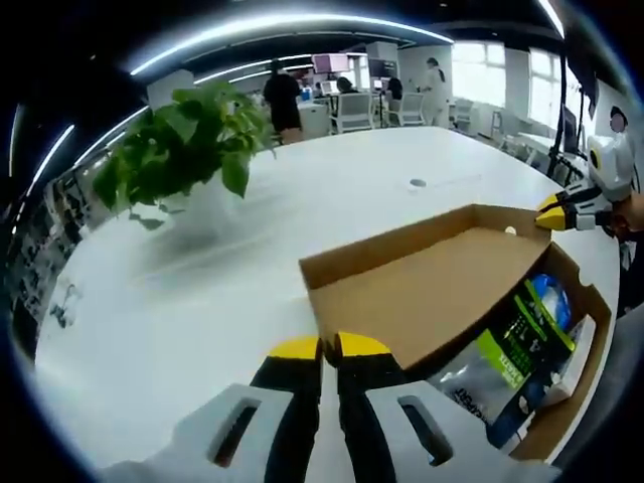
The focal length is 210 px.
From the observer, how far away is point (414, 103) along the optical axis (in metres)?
2.537

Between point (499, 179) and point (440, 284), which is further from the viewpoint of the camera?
point (499, 179)

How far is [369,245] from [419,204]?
0.206m

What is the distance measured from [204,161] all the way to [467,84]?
18.907 ft

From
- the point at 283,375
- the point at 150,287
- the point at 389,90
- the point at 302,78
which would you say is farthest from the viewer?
the point at 302,78

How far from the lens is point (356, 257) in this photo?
0.256 metres

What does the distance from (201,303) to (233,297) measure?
0.058m

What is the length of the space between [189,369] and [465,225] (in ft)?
1.483

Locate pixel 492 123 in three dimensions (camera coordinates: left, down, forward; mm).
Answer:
(-3551, -2546, 3087)

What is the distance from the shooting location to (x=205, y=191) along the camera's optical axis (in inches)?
12.52

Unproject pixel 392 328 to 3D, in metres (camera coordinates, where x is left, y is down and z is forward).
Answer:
(-0.047, 0.066, 0.144)

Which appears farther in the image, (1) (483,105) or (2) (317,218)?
(1) (483,105)

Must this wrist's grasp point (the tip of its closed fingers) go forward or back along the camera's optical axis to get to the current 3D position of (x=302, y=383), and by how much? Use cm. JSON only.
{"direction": "back", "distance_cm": 5.8}

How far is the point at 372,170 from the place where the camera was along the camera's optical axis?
542 millimetres

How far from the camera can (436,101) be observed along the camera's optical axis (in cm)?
272.0

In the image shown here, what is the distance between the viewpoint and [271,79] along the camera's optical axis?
1.930 meters

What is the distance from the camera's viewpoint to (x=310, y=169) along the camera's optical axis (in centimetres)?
58.9

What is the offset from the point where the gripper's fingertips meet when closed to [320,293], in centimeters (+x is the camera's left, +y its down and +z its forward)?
(0.8, 0.9, 10.9)

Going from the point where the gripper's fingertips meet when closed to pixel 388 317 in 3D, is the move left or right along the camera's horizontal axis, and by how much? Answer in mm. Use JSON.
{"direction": "right", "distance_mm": 50}

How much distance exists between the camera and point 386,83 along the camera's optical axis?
286.2 cm

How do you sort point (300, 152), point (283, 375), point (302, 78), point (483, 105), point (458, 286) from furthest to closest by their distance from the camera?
point (302, 78), point (483, 105), point (300, 152), point (458, 286), point (283, 375)

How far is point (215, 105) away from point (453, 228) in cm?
41.3

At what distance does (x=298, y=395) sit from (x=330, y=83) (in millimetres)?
3489

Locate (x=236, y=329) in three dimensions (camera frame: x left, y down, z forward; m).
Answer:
(0.118, 0.113, 0.234)

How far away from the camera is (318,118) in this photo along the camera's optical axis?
2.593 meters

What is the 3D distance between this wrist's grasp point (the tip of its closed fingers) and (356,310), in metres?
0.063

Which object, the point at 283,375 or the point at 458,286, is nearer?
the point at 283,375
